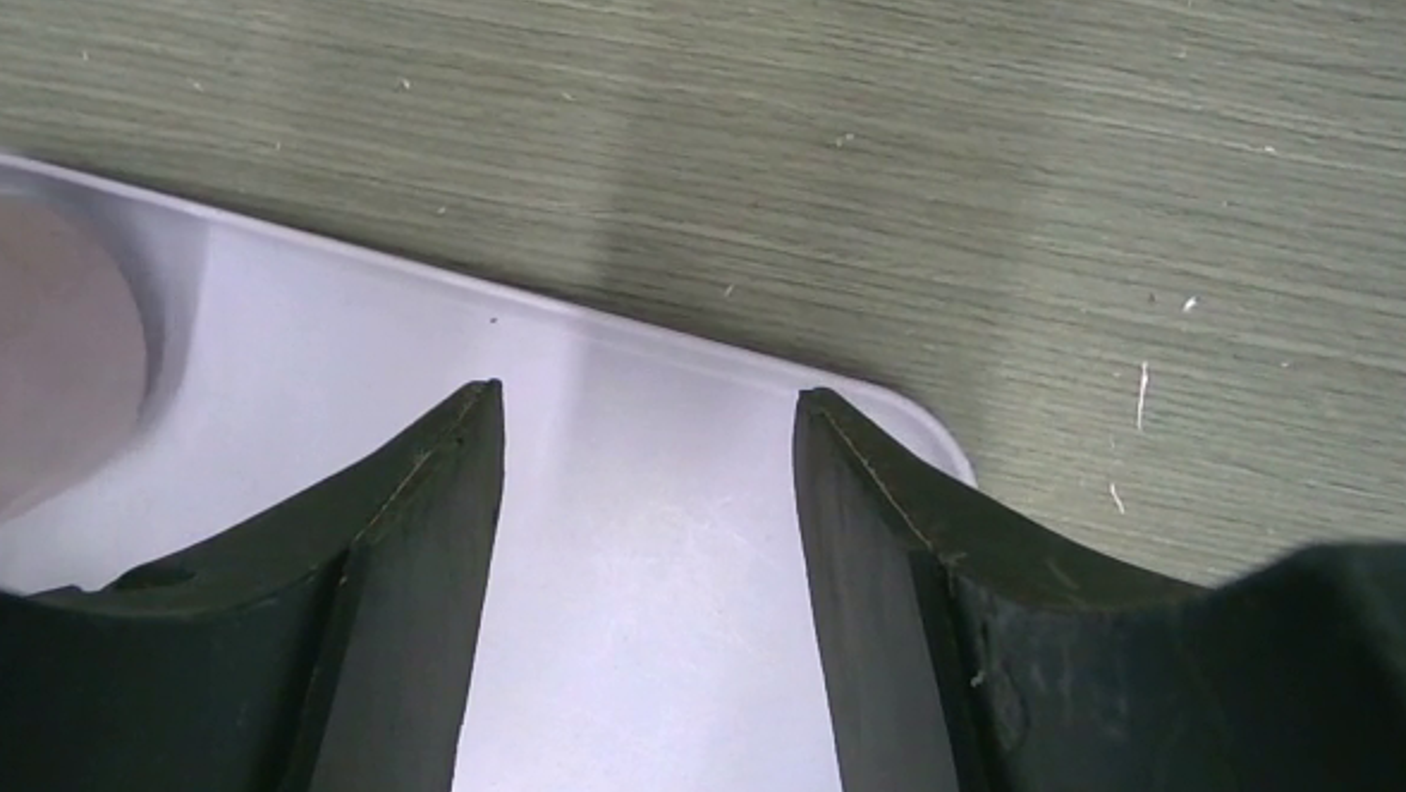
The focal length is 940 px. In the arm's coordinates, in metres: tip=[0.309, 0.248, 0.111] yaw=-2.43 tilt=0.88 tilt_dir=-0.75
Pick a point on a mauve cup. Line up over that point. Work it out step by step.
Mauve cup: at (27, 338)
Where the gripper would land: (702, 366)
Offset right in the image ≈ -0.150 m
Offset up in the image ≈ 0.009 m
Image right, in the arm's axes = (cos(yaw), sin(yaw)) = (cos(-2.43), sin(-2.43)) = (-0.757, -0.653)
Image up, in the arm's axes = (-sin(yaw), cos(yaw)) = (0.653, -0.757)
Move = offset right × image right + offset up × image up = -0.150 × (-0.757, -0.653) + 0.009 × (0.653, -0.757) = (0.119, 0.091) m
Goal = tip + move = (0.309, 0.248) + (0.119, 0.091) = (0.428, 0.339) m
Distance to move = √(0.119² + 0.091²) = 0.150 m
Lined up to begin with (within 0.02 m)? 0.150 ≥ 0.02, so no
